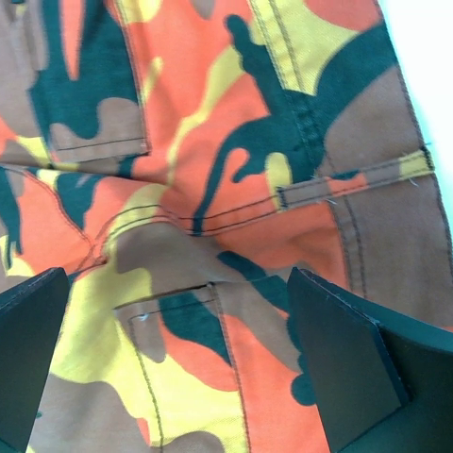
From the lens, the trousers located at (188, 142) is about 7.3 in away.
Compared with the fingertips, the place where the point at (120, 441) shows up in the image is lower.
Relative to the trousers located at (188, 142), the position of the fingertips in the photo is lower.
